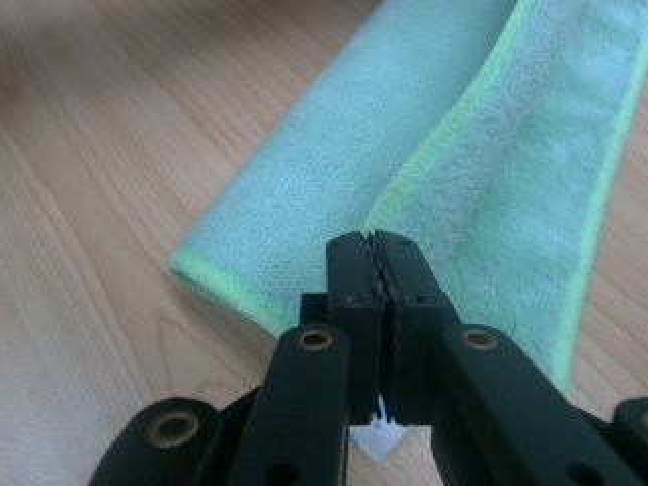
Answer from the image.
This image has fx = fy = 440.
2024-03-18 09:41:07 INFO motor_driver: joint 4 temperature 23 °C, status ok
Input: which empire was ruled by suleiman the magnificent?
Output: the ottoman empire
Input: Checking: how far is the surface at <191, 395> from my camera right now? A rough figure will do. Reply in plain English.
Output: The camera sees the surface at <191, 395> at a depth of 14 cm.
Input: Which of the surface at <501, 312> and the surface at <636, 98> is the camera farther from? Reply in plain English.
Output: Between the surface at <636, 98> and the surface at <501, 312>, the one that lies farther from the camera is the surface at <636, 98>.
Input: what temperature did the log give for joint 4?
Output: the log gave 23 °C for joint 4.
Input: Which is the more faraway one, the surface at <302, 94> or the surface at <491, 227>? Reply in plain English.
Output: From the camera's viewpoint, the farther of the surface at <302, 94> and the surface at <491, 227> is the surface at <302, 94>.
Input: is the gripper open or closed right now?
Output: looks closed
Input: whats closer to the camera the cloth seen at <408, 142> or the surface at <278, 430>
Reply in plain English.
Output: The nearer to the camera, of the cloth seen at <408, 142> and the surface at <278, 430>, is the surface at <278, 430>.
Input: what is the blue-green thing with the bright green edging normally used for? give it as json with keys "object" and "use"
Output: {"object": "cloth", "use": "wiping and cleaning surfaces"}
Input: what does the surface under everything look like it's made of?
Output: wood, or something wood-look
